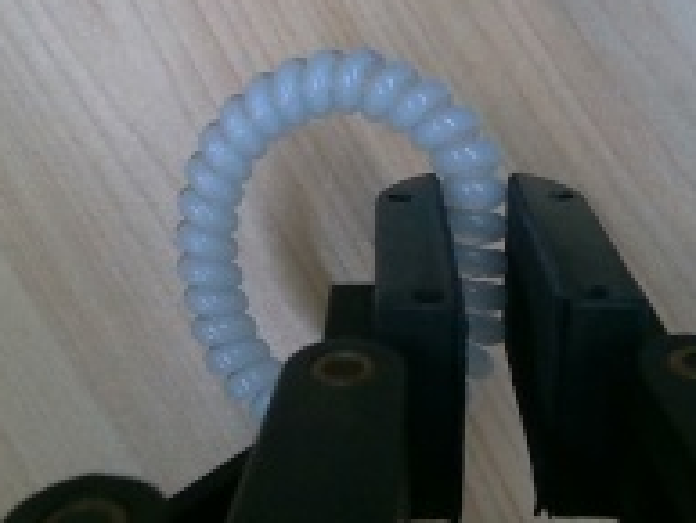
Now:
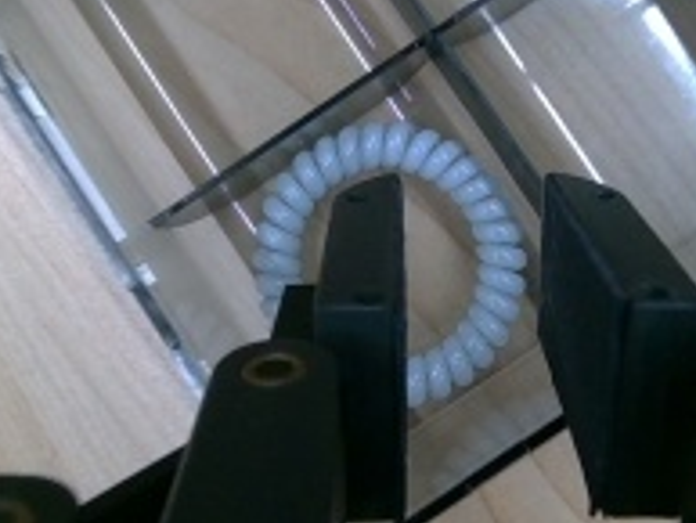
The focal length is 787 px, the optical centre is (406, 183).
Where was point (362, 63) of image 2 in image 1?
out of view
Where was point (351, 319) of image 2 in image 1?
on the gripper
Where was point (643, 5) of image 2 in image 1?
out of view
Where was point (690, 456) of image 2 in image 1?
on the gripper
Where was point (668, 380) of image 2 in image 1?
on the gripper
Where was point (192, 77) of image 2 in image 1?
out of view
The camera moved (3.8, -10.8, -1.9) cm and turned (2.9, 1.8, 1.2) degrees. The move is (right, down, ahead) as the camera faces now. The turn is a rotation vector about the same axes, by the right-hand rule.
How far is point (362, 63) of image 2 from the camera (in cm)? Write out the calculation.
In image 1: out of view, so can't triangulate
Depth ≈ 16.1 cm
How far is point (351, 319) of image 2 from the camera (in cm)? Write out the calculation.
In image 1: it moves with the camera, so can't triangulate
Depth ≈ 7.3 cm
